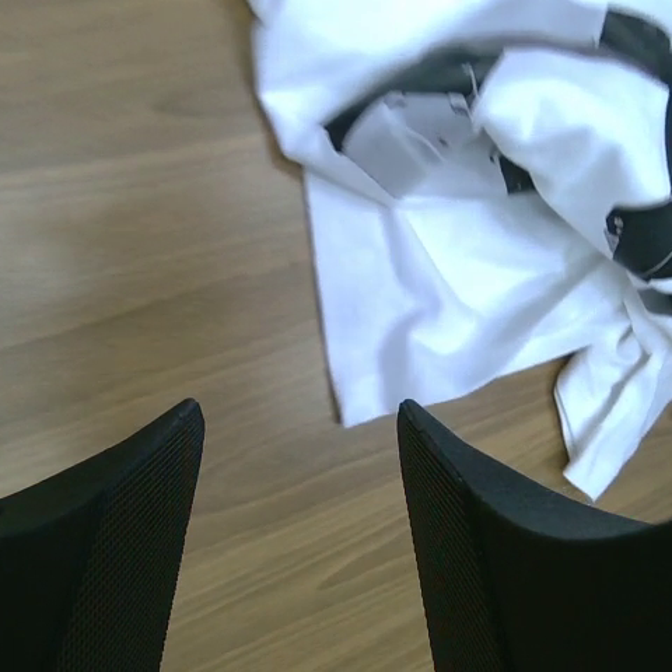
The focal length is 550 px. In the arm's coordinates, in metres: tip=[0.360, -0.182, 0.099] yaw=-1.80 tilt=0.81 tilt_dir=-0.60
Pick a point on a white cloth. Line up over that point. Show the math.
White cloth: at (454, 290)
Spot straight below the gripper: (235, 365)
Error right in the image ≈ 0.099 m
Error up in the image ≈ 0.028 m
Image right, in the arm's axes = (cos(yaw), sin(yaw)) = (cos(-1.80), sin(-1.80)) = (-0.227, -0.974)
Image up, in the arm's axes = (-sin(yaw), cos(yaw)) = (0.974, -0.227)
Move = error right × image right + error up × image up = 0.099 × (-0.227, -0.974) + 0.028 × (0.974, -0.227) = (0.005, -0.103) m
New position = tip + move = (0.360, -0.182) + (0.005, -0.103) = (0.365, -0.285) m
Length of the move = √(0.005² + (-0.103)²) = 0.103 m
Lined up already (within 0.02 m)? 0.103 ≥ 0.02, so no
